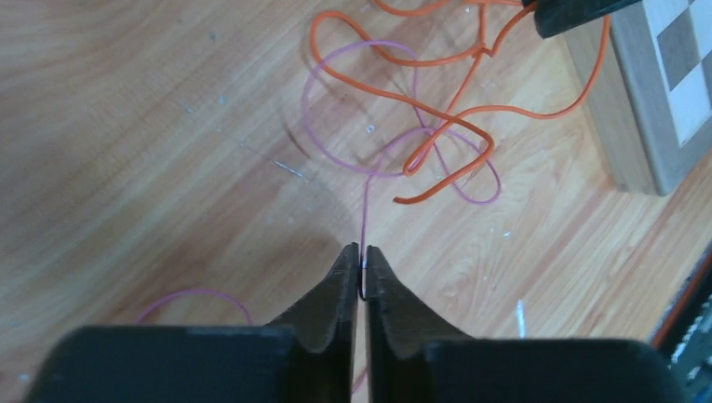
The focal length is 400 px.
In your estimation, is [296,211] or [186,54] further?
[296,211]

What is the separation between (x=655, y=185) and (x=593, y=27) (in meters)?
0.09

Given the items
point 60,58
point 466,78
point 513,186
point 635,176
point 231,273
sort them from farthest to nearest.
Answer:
point 635,176 → point 513,186 → point 466,78 → point 231,273 → point 60,58

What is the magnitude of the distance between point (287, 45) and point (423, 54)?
2.26 inches

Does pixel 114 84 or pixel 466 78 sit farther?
pixel 466 78

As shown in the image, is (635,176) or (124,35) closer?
(124,35)

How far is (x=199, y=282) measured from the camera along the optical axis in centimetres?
14.1

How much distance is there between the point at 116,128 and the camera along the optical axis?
0.12m

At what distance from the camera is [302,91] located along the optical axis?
0.483 feet

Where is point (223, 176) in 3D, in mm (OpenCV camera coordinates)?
(-45, -9, 140)

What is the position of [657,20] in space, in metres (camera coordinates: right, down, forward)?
(0.146, -0.087, 0.190)

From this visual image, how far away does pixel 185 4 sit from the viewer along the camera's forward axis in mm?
128

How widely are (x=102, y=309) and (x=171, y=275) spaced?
0.88 inches

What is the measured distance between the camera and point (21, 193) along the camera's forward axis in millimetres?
117

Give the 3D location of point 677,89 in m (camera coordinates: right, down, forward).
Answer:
(0.168, -0.059, 0.205)

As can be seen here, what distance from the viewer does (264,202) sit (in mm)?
147

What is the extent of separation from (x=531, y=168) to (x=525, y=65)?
0.05 m

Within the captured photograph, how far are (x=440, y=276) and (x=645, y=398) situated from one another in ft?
0.52

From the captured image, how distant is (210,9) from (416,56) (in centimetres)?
7.9

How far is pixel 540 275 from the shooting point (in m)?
0.22

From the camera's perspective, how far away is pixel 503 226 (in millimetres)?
199

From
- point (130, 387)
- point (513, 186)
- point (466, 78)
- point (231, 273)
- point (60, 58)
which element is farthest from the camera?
point (513, 186)

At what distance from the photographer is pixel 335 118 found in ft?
0.51
